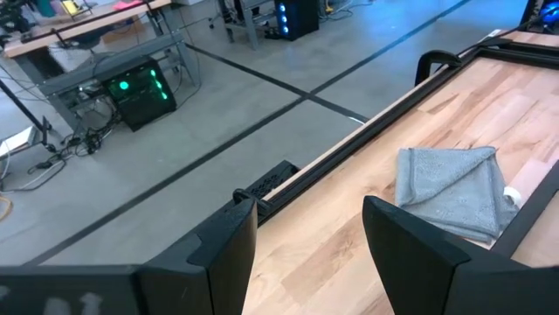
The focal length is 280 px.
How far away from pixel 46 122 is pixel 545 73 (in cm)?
347.8

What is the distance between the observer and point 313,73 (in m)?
2.670

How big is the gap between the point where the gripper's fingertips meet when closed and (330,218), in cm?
35.2

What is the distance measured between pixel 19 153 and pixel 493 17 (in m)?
4.835

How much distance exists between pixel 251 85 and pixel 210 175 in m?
1.188

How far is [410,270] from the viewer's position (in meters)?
0.073

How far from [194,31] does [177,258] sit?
496.3 centimetres

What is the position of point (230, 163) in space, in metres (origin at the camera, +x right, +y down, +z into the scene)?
(-0.353, 0.019, 1.918)

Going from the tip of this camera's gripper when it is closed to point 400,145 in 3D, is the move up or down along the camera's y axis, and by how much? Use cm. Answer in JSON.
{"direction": "up", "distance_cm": 4.7}

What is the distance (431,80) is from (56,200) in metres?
2.370

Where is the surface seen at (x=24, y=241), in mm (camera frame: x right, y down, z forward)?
(-1585, 499, 1719)

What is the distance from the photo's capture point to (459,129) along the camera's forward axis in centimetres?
54.6

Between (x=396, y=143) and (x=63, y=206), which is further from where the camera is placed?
(x=63, y=206)

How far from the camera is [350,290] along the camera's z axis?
360mm

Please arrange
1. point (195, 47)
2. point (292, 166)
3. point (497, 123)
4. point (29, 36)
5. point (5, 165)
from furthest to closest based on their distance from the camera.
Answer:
point (195, 47) > point (5, 165) > point (29, 36) > point (292, 166) > point (497, 123)

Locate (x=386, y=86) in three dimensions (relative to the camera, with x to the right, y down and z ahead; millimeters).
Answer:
(844, -600, 2289)

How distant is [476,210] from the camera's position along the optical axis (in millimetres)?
399

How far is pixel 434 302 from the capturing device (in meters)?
0.064

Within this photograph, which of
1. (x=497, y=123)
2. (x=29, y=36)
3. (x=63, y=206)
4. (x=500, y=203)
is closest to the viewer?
(x=500, y=203)

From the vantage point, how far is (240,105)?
2463mm

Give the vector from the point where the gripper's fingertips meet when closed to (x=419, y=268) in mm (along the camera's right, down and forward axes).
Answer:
(24, 7, -41)

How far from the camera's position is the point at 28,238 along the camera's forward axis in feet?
5.683

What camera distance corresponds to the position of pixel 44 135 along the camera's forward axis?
96.92 inches

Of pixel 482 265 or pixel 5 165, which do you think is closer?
pixel 482 265

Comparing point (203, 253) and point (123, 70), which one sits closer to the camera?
point (203, 253)

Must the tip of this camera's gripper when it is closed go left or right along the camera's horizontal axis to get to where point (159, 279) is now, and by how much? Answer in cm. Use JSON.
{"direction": "left", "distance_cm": 2.8}

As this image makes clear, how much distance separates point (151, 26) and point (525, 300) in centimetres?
318.1
